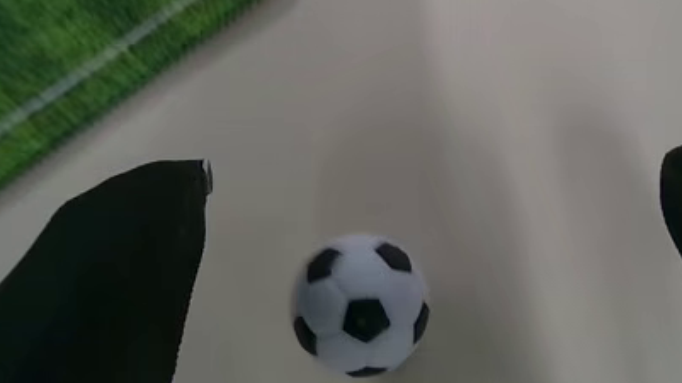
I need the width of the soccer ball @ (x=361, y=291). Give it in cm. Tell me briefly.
A grasp on the soccer ball @ (x=361, y=291) requires a jaw opening of about 2.3 centimeters.

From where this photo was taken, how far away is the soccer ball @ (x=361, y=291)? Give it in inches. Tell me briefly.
Relative to the camera, the soccer ball @ (x=361, y=291) sits at a depth of 4.3 inches.

